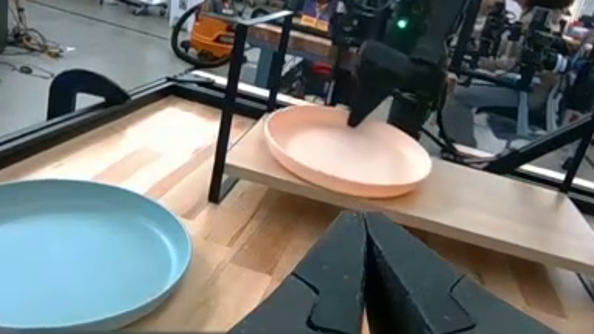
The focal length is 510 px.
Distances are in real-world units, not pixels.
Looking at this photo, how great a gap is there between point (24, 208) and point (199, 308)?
0.594 feet

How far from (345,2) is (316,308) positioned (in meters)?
0.571

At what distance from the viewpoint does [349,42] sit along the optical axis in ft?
1.985

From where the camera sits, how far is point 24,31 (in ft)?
12.340

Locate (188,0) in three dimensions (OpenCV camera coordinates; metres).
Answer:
(-1.029, -1.595, 4.807)

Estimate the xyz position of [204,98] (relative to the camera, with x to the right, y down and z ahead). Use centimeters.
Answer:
(-14.5, -10.9, 80.0)

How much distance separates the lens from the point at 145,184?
522mm

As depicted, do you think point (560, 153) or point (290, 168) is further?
point (560, 153)

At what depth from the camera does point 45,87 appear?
10.397ft

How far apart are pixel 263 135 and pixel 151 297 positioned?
26.5 centimetres

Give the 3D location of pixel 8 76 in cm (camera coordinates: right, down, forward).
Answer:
(-179.5, -56.6, 319.3)

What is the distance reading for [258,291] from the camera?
403 mm

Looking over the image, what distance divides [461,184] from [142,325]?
38.6cm

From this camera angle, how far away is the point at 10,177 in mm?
476

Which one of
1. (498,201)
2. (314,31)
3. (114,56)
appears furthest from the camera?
(114,56)

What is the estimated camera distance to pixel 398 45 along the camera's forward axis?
0.594 m

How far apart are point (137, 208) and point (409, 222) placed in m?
0.251

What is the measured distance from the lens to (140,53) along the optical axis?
13.673 feet

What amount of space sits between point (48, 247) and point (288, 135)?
0.284 m

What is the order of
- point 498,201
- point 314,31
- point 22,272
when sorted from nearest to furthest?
point 22,272 < point 498,201 < point 314,31

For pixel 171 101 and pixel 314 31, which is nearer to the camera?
pixel 171 101

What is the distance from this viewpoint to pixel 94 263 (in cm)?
39.2

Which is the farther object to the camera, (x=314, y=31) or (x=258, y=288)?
(x=314, y=31)
